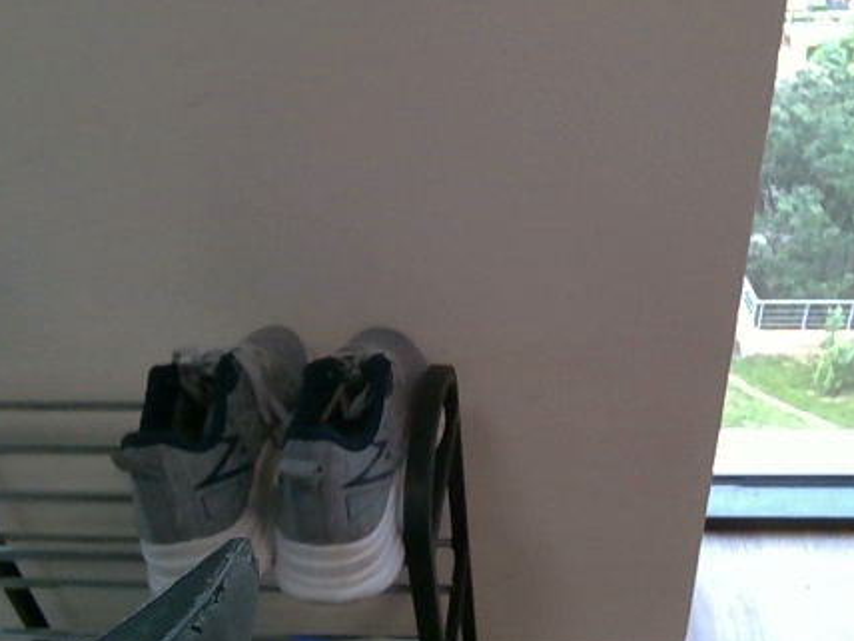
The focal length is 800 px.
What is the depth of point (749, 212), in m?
0.532
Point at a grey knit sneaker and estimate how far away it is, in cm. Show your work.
Location: (338, 540)
Endpoints: (281, 457), (402, 470)
Span in the image = √((402 − 281)² + (470 − 457)²) = 122 px
Actual span ≈ 7.2 cm
Distance = focal length × actual span ÷ span in the image = 800 × 7.2 ÷ 122 = 47.2 cm
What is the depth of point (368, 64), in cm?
48.2
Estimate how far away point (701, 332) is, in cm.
58.3
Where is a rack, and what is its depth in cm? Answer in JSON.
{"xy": [10, 538], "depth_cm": 70.9}
